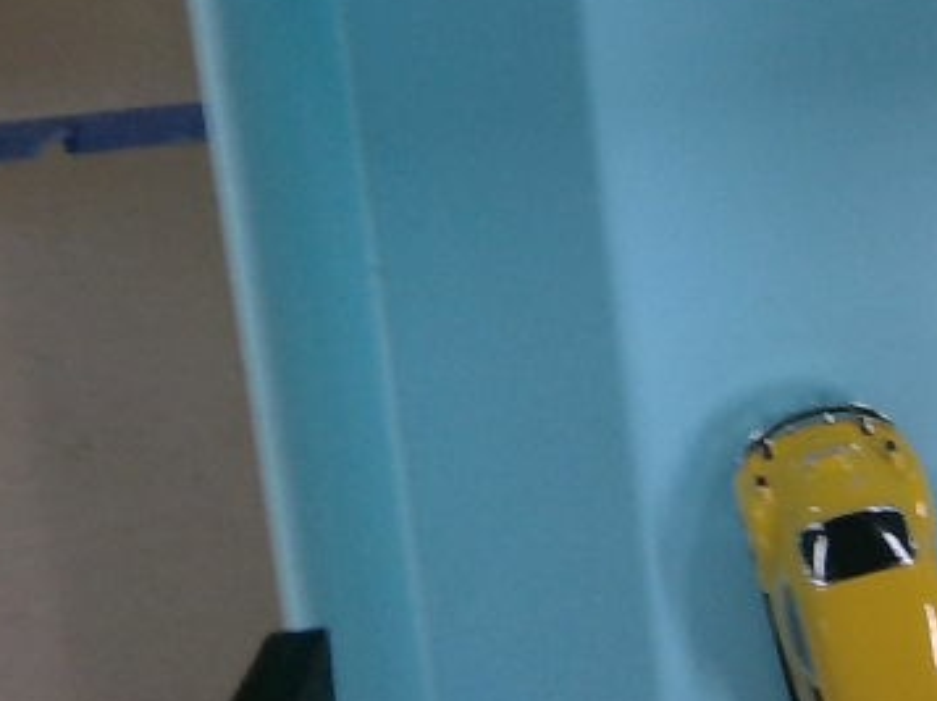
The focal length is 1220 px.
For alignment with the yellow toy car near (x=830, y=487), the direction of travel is right.
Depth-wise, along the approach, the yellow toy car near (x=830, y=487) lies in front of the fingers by 0.135 m.
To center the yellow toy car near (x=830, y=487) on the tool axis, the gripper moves 0.042 m to the right and 0.024 m down.
